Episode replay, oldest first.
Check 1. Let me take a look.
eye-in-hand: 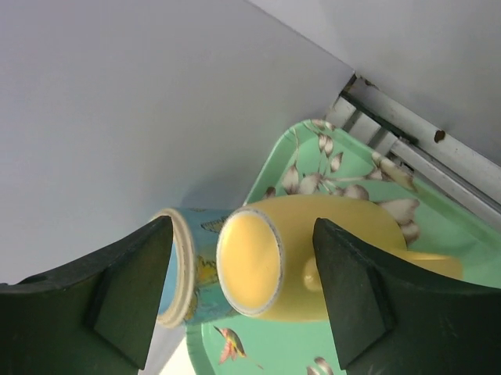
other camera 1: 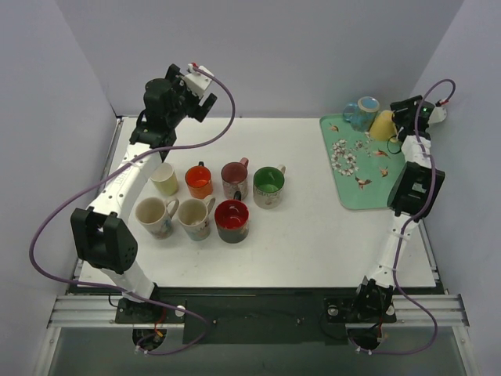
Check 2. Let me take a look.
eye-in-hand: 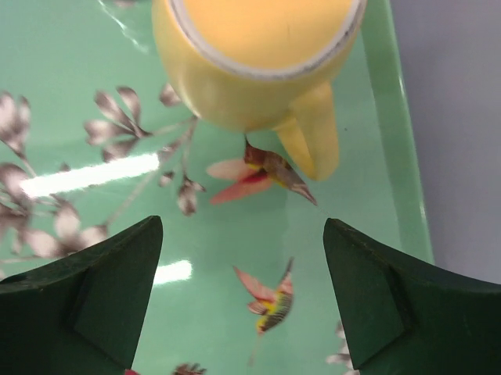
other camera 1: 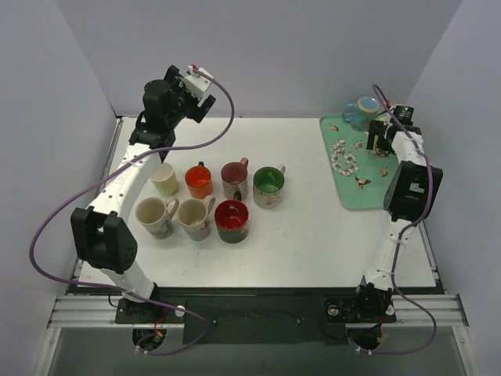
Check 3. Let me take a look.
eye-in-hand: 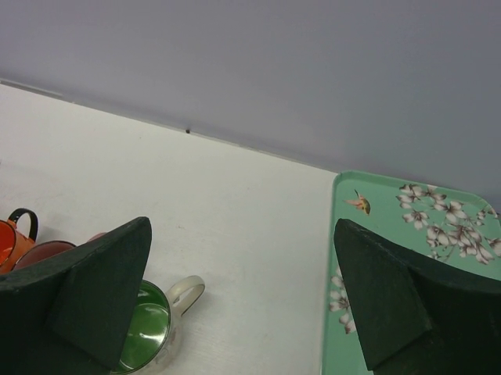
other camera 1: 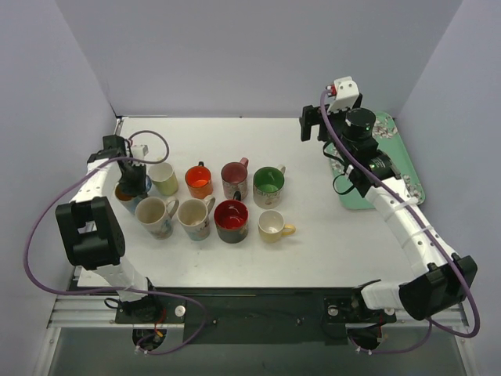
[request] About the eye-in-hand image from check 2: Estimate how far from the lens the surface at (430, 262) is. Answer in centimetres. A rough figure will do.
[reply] about 20 centimeters
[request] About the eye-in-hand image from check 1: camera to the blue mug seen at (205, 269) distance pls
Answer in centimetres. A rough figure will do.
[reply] about 18 centimeters
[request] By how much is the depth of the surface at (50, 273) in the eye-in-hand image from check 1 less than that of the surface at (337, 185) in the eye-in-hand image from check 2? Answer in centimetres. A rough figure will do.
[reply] 12 centimeters
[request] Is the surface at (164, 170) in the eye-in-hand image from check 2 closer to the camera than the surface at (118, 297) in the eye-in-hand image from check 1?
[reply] nope
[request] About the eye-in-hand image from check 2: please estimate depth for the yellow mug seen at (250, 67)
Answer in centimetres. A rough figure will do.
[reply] about 9 centimeters
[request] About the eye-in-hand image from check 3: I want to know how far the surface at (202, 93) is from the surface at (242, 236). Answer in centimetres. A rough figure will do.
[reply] about 27 centimeters
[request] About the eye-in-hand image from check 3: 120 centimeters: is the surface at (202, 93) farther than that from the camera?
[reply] nope
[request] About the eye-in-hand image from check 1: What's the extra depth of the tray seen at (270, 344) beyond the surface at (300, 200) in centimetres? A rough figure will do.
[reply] about 12 centimeters
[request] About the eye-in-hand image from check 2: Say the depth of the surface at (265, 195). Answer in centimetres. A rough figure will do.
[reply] about 20 centimeters
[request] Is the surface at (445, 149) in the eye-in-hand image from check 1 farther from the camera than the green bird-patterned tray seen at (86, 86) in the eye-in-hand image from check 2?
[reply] yep
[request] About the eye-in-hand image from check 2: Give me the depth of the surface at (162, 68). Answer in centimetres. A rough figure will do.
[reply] about 18 centimeters
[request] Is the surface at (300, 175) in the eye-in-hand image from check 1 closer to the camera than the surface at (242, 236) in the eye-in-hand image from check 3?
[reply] yep
